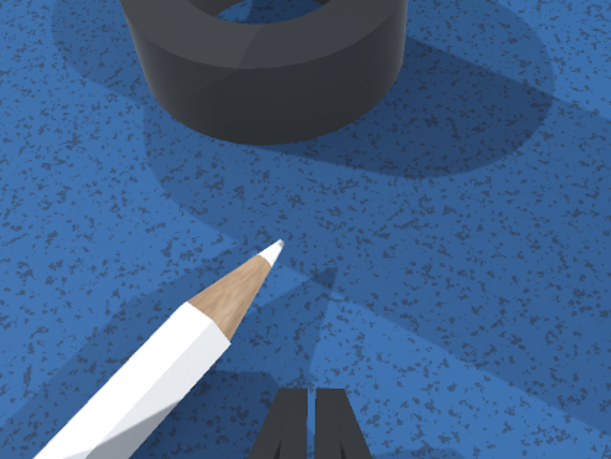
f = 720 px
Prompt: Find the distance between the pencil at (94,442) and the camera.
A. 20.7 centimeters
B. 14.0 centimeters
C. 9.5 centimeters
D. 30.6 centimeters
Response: C

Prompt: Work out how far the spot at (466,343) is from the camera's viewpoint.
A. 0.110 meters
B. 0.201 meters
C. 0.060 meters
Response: A

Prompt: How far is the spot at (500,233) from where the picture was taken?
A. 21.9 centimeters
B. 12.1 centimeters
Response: B

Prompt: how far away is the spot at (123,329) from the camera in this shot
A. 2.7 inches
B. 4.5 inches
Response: B

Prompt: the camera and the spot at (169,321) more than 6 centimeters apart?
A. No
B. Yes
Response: B

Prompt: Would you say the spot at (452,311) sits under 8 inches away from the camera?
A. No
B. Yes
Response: B

